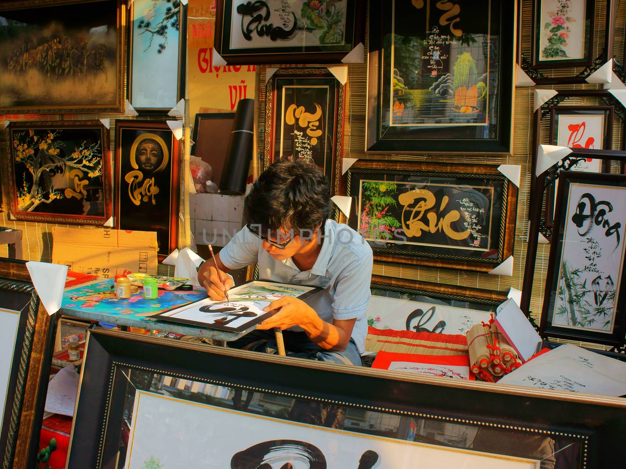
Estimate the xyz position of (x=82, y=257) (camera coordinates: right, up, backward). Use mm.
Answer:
(-2103, -214, -4178)

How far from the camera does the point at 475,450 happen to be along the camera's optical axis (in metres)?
0.80

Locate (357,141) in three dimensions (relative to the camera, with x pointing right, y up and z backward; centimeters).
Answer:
(31, 66, -330)

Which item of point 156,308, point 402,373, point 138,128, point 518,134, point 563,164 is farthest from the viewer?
point 138,128

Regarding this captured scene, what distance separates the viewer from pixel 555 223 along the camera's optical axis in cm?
203

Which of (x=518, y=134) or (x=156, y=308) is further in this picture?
(x=518, y=134)

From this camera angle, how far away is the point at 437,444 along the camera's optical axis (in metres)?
0.82

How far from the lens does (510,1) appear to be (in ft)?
9.32

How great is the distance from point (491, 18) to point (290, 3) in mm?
1327

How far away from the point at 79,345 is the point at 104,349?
1.36m

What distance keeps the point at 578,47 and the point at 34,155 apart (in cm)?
451

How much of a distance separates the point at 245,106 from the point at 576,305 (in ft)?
10.6

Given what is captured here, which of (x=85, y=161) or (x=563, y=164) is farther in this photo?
(x=85, y=161)

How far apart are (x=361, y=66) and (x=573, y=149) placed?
5.52 ft

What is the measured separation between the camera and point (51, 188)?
4310 millimetres

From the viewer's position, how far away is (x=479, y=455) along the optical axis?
797mm

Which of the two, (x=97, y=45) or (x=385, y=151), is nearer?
(x=385, y=151)

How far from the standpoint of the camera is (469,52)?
117 inches

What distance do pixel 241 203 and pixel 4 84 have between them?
260 centimetres

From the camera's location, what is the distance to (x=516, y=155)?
300cm

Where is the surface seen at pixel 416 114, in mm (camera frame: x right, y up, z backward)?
(693, 804, -3108)

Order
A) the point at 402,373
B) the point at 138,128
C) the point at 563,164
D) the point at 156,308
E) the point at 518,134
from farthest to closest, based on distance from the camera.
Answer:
1. the point at 138,128
2. the point at 518,134
3. the point at 563,164
4. the point at 156,308
5. the point at 402,373

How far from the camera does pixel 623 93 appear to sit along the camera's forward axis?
2.77m
